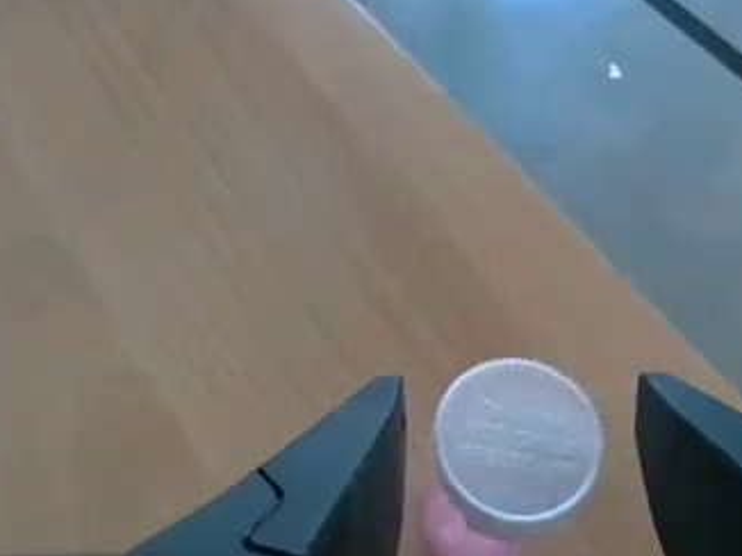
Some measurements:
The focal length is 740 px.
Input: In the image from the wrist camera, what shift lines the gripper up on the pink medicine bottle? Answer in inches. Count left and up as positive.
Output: 0.1, -0.3
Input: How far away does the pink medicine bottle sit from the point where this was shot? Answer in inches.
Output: 4.4
